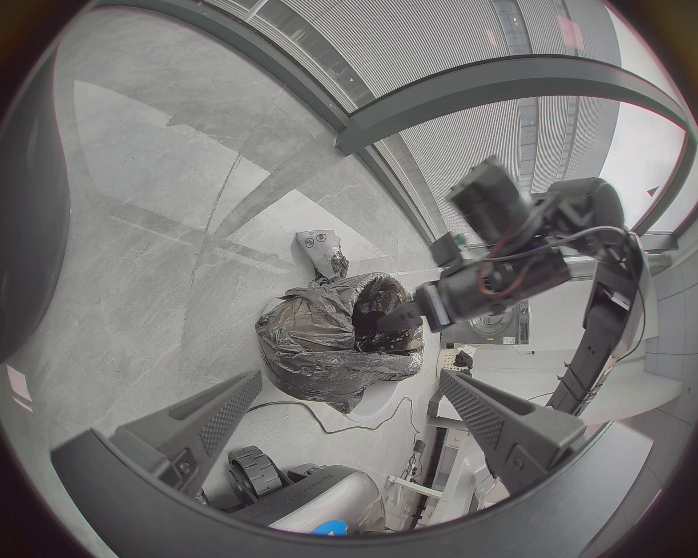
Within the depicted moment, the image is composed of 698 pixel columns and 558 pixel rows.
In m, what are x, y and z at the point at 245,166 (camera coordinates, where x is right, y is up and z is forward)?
(-0.227, 0.248, 0.343)

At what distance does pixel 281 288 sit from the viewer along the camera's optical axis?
410 mm

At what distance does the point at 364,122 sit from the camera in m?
0.520

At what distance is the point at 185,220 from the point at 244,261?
0.136m

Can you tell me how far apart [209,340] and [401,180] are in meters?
1.070

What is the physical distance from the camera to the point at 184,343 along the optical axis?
0.243m

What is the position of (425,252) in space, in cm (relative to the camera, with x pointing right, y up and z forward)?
(60.1, 21.1, 141.1)

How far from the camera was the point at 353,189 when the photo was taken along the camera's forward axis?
667 mm

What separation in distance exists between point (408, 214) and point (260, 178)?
3.115ft

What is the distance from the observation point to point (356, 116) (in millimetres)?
556

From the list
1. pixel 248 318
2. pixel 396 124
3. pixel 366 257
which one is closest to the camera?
pixel 248 318

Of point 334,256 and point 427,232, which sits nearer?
point 334,256

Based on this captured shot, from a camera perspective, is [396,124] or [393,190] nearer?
[396,124]

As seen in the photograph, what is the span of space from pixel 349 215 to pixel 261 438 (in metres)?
0.699

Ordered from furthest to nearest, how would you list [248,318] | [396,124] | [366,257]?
[366,257], [396,124], [248,318]

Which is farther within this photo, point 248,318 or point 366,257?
point 366,257

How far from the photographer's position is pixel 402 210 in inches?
42.21

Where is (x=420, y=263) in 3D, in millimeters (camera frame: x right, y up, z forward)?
(499, 109, 1267)

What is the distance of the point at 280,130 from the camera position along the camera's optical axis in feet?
1.356

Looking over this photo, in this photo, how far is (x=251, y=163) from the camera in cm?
35.5

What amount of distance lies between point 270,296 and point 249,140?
1.216 ft

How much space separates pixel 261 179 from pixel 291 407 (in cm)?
55.7

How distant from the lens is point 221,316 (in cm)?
30.2
